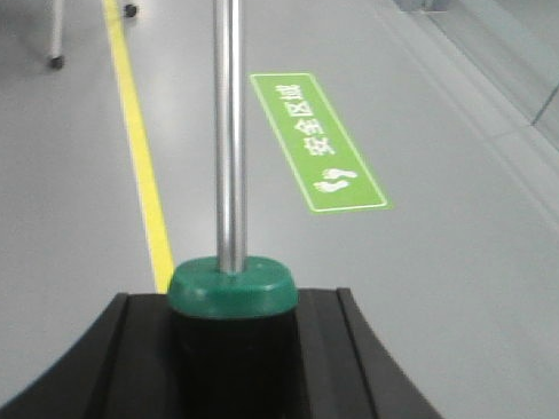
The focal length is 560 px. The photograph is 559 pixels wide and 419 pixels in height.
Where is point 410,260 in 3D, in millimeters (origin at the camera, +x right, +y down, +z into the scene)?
(370, 143, 1656)

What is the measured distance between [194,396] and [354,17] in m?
2.774

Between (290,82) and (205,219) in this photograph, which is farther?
(290,82)

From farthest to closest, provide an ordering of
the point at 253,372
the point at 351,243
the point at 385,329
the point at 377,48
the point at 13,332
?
the point at 377,48
the point at 351,243
the point at 385,329
the point at 13,332
the point at 253,372

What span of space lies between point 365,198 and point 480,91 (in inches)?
38.27

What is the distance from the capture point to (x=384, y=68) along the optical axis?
2.396 meters

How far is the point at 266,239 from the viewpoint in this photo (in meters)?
1.585

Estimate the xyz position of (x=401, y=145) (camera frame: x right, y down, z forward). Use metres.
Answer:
(0.428, -0.226, 2.036)

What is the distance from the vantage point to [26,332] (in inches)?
48.40

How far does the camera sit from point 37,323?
1251 millimetres

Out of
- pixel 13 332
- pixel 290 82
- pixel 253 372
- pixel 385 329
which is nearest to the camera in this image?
pixel 253 372

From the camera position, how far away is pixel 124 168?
1649 millimetres

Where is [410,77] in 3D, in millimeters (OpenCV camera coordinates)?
(541, -551, 2386)

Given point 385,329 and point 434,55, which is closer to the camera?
point 385,329

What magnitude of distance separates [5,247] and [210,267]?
142.6 cm

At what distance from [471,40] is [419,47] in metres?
0.224

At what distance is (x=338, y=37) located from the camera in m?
2.503

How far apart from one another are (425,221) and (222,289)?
1742mm

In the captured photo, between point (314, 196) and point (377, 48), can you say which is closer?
point (314, 196)

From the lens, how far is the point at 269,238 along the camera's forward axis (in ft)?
5.221

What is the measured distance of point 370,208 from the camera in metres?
1.769

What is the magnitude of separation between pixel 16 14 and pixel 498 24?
77.01 inches

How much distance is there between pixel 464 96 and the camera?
2.374 m
